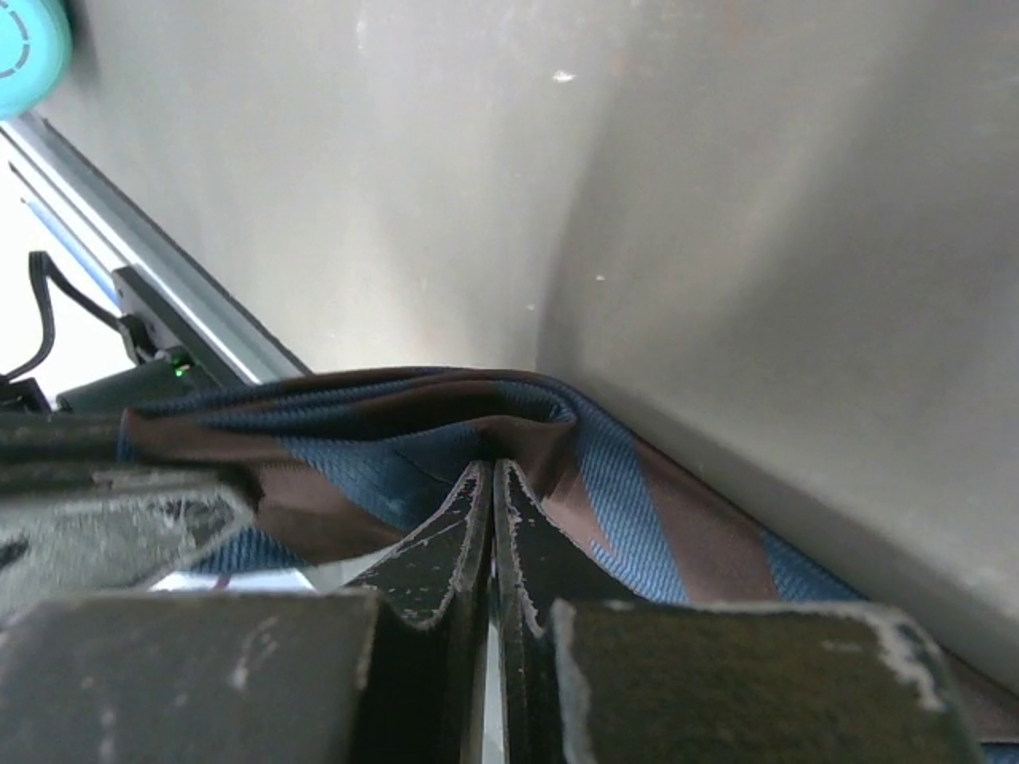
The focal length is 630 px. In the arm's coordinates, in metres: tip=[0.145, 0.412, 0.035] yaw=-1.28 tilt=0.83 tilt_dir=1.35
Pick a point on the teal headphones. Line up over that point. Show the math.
Teal headphones: at (34, 24)
Spot straight below the gripper: (493, 471)
Error right in the picture ~ -0.258 m
Error up in the picture ~ 0.095 m
Picture right, in the arm's axes = (cos(yaw), sin(yaw)) = (cos(-1.28), sin(-1.28)) = (0.287, -0.958)
Picture up, in the arm's axes = (-sin(yaw), cos(yaw)) = (0.958, 0.287)
Move = error right * picture right + error up * picture up = -0.258 * (0.287, -0.958) + 0.095 * (0.958, 0.287) = (0.017, 0.274) m
Goal = tip + move = (0.145, 0.412) + (0.017, 0.274) = (0.162, 0.686) m
Distance to move = sqrt(0.017**2 + 0.274**2) = 0.275 m
Lined up to begin with (within 0.02 m)? 0.275 >= 0.02, so no
